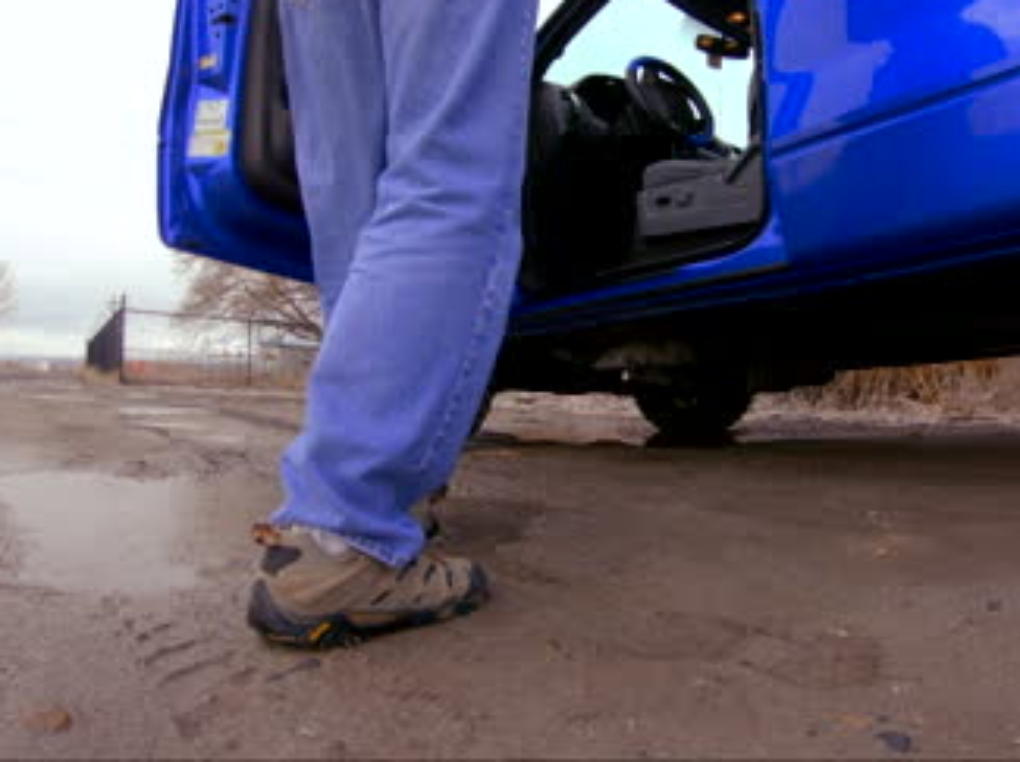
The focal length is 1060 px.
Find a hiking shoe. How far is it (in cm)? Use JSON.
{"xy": [353, 591], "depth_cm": 126.6}
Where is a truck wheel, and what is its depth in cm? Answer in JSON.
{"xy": [695, 406], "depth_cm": 328.5}
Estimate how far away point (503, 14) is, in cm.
136.9
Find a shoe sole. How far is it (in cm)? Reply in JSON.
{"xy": [340, 625], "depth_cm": 126.7}
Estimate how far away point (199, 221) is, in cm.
220.6
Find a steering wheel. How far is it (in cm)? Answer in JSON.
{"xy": [670, 98], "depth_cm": 322.7}
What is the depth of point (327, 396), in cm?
127.3
